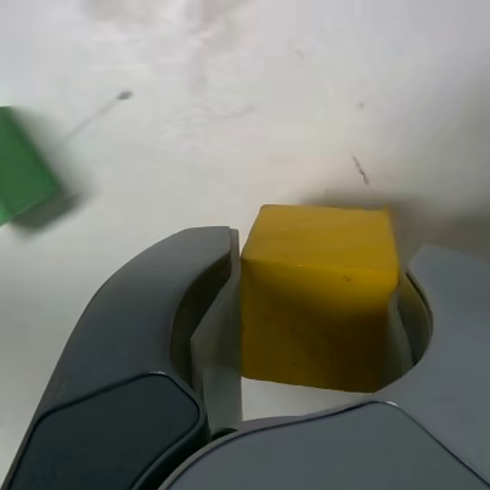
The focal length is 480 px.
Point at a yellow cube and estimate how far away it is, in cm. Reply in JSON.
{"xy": [319, 292], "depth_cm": 11.0}
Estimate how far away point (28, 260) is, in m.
0.220
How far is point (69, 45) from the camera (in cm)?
16.7
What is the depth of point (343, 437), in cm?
6.2
